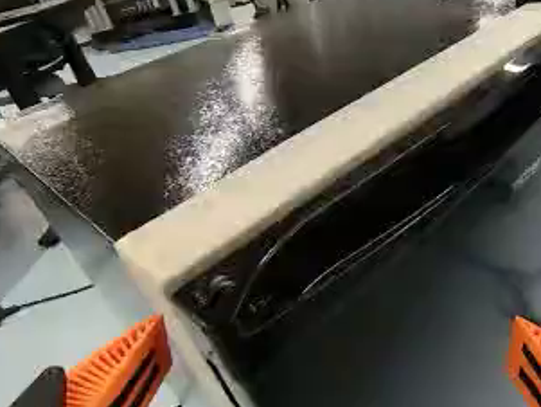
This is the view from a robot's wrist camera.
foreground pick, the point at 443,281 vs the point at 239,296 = point at 239,296
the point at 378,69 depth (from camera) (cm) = 32.0
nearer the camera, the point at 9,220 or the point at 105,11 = point at 9,220
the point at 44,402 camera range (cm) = 12.8
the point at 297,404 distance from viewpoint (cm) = 19.1
